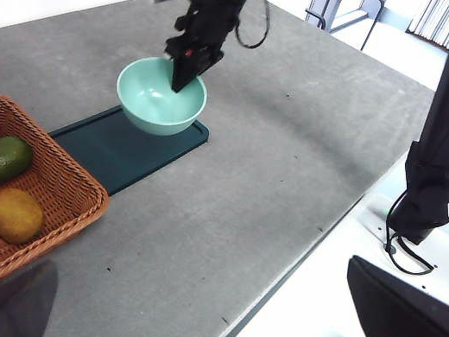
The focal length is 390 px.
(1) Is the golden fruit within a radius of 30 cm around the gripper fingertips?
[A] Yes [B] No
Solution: [B]
